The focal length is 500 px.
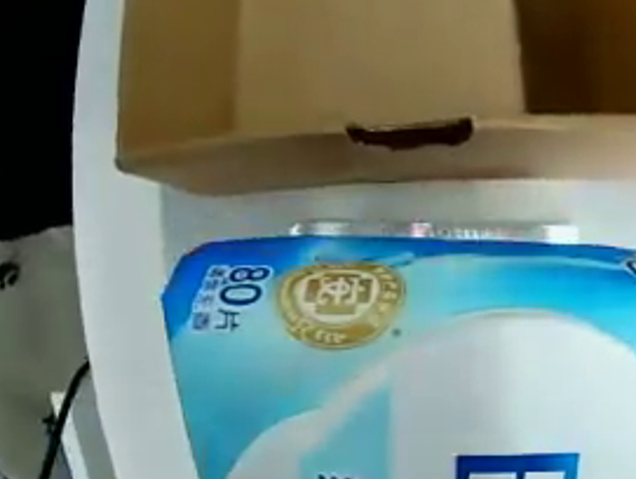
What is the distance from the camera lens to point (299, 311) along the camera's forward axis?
74 millimetres

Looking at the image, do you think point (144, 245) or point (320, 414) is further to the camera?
point (144, 245)

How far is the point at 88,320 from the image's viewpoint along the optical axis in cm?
23.4

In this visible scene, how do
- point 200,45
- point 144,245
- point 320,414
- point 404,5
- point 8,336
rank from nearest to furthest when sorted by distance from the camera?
point 320,414, point 200,45, point 404,5, point 144,245, point 8,336

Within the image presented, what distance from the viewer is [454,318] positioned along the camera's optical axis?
0.067 metres

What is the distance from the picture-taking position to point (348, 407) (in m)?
0.066

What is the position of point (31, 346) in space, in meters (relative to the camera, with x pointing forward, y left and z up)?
(1.222, 0.831, -0.271)

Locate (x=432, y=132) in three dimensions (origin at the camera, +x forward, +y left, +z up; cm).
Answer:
(11.0, -2.6, 2.5)

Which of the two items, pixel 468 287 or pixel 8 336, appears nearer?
pixel 468 287

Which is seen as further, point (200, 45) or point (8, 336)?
point (8, 336)

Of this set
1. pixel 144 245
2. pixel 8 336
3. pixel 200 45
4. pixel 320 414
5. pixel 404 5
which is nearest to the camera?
pixel 320 414

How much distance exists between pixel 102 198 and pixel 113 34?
0.284 ft

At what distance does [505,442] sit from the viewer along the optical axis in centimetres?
6.0

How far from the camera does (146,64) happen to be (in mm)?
133

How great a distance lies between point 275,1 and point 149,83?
0.328 feet

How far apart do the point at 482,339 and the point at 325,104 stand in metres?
0.158

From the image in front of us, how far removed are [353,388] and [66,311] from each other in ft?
4.349

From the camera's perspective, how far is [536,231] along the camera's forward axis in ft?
0.619

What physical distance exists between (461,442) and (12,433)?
1653 mm

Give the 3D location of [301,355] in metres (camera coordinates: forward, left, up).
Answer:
(0.070, 0.003, -0.017)

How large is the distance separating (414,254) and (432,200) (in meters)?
0.123

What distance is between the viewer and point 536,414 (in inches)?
2.34

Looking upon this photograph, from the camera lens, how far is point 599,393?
5.8 cm
